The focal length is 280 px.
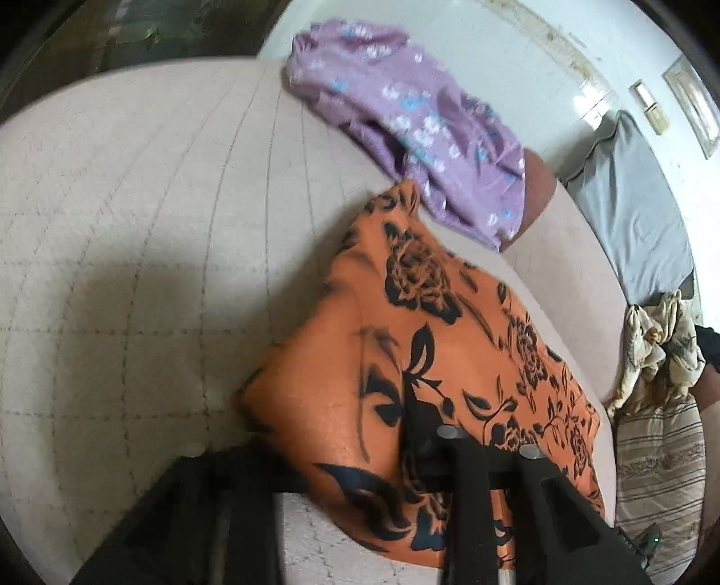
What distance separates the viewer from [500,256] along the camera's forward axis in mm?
452

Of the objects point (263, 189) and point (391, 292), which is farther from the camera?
point (263, 189)

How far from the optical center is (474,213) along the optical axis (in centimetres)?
35.2

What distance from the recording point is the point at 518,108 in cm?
50.9

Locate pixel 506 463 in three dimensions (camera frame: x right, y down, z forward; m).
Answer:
(0.047, 0.048, 0.068)

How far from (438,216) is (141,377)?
337mm

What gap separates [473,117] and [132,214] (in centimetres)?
53.8

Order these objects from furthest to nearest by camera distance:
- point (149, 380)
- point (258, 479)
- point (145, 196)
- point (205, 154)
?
point (205, 154) → point (145, 196) → point (149, 380) → point (258, 479)

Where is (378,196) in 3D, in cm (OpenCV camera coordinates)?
(1.5, -8.4, 19.2)

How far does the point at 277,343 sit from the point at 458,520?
0.105 m

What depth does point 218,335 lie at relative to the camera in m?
0.111

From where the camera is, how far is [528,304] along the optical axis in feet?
1.423

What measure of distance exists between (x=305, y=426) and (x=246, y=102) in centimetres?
33.0

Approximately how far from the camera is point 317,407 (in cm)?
7.8

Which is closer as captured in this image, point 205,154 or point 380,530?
point 380,530

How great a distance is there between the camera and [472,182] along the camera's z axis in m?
0.341

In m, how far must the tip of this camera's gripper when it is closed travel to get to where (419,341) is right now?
0.039

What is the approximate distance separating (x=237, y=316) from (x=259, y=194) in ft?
0.318

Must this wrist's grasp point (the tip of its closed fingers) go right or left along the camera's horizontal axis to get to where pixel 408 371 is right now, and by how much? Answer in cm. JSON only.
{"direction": "right", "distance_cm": 2.5}

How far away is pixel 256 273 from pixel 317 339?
0.068m

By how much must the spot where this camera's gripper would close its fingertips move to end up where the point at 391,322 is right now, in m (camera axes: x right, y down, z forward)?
(0.017, -0.028, 0.006)

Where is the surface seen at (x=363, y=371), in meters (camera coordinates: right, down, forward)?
(0.002, 0.021, 0.093)

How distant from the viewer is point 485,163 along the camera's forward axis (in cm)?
36.5

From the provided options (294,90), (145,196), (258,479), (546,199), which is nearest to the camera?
(258,479)

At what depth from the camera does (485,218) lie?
369 mm

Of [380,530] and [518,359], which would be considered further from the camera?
[518,359]

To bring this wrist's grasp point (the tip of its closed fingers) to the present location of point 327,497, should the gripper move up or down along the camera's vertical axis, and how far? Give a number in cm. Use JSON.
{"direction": "down", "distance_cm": 2.2}
